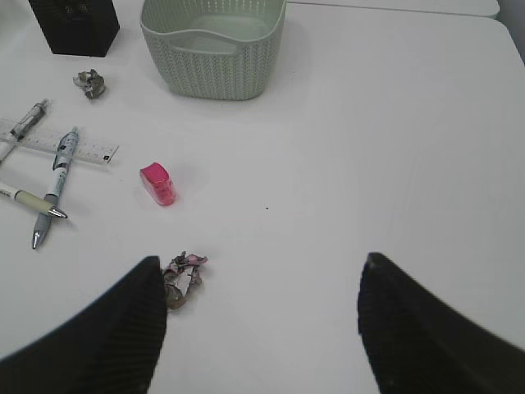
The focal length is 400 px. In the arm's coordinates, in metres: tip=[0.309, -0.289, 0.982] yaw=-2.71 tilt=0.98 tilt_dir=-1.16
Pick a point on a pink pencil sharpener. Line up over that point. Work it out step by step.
Pink pencil sharpener: at (157, 183)
Going straight down, the gripper lands at: (246, 369)
Gap right in the picture ≈ -0.084 m
Gap up in the picture ≈ 0.155 m
Picture right, in the arm's axes = (cos(yaw), sin(yaw)) = (cos(-2.71), sin(-2.71)) = (-0.908, -0.418)
Picture up, in the arm's axes = (-sin(yaw), cos(yaw)) = (0.418, -0.908)
Move = gap right × picture right + gap up × picture up = -0.084 × (-0.908, -0.418) + 0.155 × (0.418, -0.908) = (0.141, -0.106) m
Goal = tip + move = (0.309, -0.289) + (0.141, -0.106) = (0.450, -0.395) m
Length of the move = √(0.141² + (-0.106)²) = 0.176 m
Lined up to begin with (within 0.02 m)? 0.176 ≥ 0.02, so no
